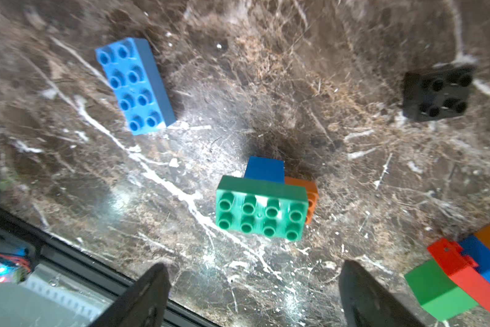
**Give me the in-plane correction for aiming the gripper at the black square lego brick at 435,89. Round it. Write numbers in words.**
Five inches to the right, two inches up.

